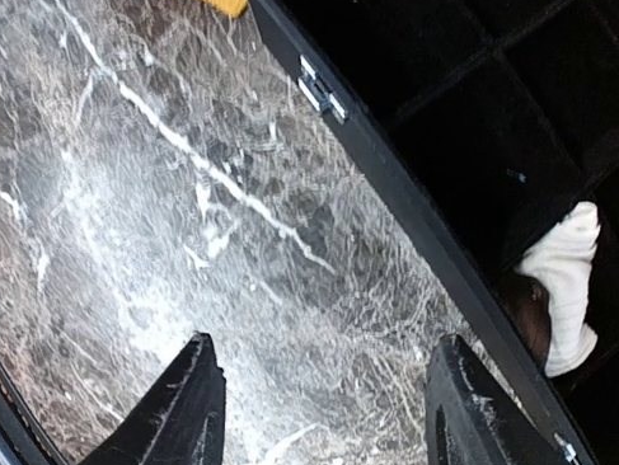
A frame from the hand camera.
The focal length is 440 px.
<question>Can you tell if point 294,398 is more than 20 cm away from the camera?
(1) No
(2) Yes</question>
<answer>(2)</answer>
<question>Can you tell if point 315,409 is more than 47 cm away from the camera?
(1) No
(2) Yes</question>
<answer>(1)</answer>
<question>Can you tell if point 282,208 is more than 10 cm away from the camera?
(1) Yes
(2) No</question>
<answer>(1)</answer>
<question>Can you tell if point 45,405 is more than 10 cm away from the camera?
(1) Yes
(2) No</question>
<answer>(1)</answer>
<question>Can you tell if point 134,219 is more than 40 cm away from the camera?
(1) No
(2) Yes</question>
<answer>(1)</answer>
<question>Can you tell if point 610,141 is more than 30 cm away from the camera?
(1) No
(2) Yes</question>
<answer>(1)</answer>
